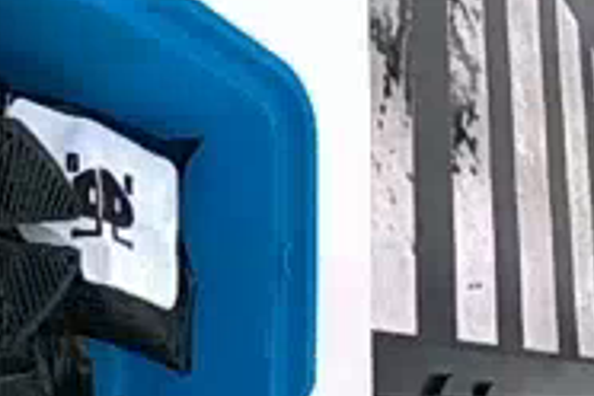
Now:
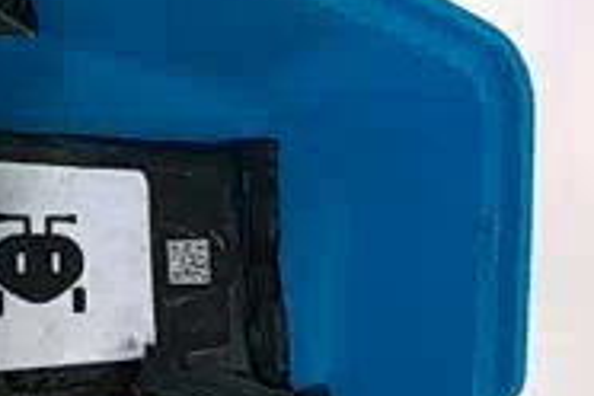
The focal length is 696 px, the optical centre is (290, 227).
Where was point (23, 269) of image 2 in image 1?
moved
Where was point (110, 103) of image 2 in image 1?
out of view
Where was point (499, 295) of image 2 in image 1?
[293, 310]
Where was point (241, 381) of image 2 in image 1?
out of view
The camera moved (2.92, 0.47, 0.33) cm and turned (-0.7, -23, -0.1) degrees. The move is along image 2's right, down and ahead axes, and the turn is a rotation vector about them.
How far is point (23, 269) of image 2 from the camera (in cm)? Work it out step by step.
In image 1: it moved, so can't triangulate
Estimated depth ~ 19.1 cm
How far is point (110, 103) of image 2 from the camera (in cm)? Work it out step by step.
In image 1: out of view, so can't triangulate
Estimated depth ~ 23.1 cm
